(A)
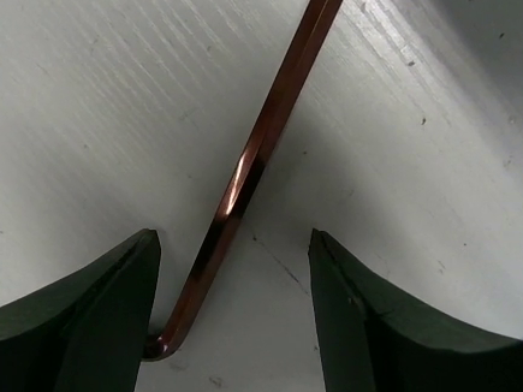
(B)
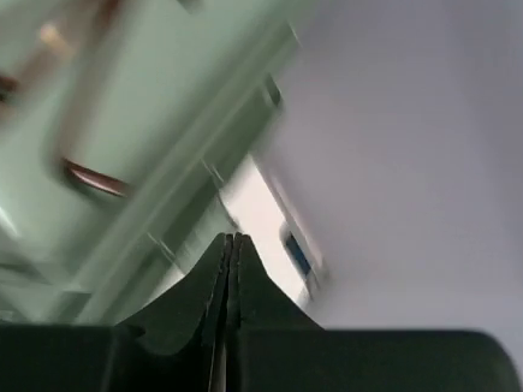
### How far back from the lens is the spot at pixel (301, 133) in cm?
About 69.0 cm.

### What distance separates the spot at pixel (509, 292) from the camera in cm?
About 68.8 cm.

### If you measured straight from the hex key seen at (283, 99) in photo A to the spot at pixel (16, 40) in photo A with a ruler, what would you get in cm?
About 8.1 cm.

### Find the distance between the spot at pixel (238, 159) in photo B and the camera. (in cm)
About 53.0 cm.

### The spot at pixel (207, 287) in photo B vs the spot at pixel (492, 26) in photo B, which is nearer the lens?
The spot at pixel (207, 287) in photo B.

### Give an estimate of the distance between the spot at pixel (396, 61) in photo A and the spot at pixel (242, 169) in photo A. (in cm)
About 5.3 cm.

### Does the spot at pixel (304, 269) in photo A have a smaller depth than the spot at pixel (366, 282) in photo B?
Yep.

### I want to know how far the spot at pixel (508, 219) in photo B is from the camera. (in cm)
About 62.0 cm.

